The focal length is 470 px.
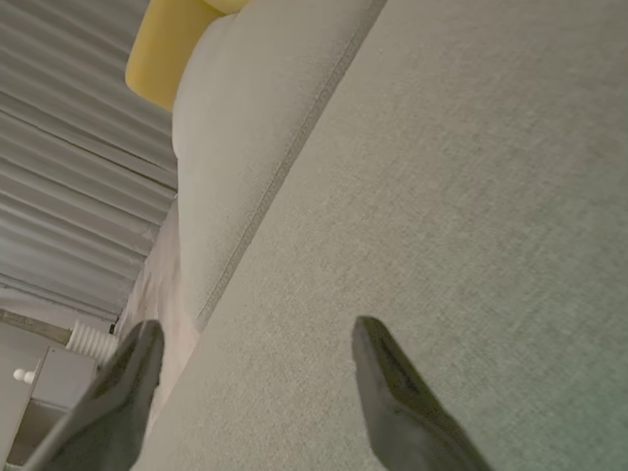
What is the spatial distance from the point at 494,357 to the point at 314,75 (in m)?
0.499

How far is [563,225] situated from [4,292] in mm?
4353

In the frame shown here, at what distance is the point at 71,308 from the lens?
149.82 inches

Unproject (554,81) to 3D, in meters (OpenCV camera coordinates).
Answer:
(0.090, -0.057, 0.196)

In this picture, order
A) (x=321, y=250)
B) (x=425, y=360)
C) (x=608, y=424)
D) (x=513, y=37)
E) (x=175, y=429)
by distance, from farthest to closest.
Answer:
(x=175, y=429) > (x=321, y=250) > (x=513, y=37) > (x=425, y=360) > (x=608, y=424)

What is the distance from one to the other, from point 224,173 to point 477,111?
1.714 ft

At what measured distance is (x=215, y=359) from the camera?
36.0cm

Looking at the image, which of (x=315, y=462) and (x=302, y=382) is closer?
(x=315, y=462)

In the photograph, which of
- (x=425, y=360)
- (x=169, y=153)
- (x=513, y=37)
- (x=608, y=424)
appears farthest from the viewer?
(x=169, y=153)

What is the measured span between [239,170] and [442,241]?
491mm

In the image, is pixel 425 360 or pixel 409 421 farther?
pixel 425 360

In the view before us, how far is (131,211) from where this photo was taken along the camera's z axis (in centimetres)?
366.5

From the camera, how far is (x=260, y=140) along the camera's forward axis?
63.9 centimetres

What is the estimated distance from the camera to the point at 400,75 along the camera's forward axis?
0.307 metres

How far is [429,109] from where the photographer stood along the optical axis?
0.844 ft

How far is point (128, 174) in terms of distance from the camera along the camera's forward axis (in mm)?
3565

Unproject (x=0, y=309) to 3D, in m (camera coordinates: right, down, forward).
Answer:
(-2.238, 0.511, 3.037)

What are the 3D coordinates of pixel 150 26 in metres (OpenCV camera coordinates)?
(-0.884, -1.123, 2.561)

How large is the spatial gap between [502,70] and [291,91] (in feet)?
1.404

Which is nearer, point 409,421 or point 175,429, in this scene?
point 409,421

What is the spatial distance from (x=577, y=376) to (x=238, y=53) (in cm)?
104.8

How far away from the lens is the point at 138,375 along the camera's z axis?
8.1 cm

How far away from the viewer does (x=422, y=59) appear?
0.290 m
